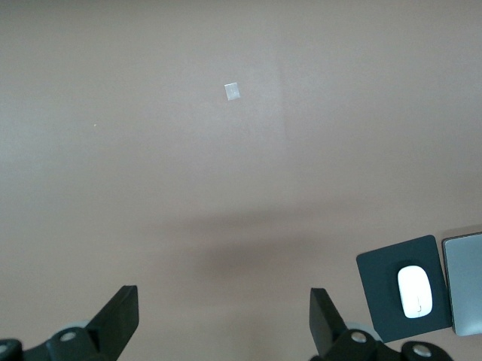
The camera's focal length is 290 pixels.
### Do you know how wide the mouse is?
It's about 58 millimeters across.

